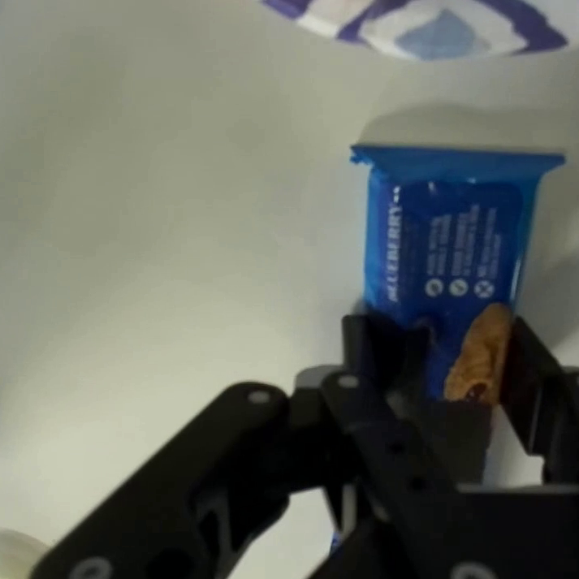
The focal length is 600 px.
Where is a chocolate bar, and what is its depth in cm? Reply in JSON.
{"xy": [451, 227], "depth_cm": 14.1}
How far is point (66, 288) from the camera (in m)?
0.17
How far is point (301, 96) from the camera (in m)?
0.14
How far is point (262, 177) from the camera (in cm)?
15.3
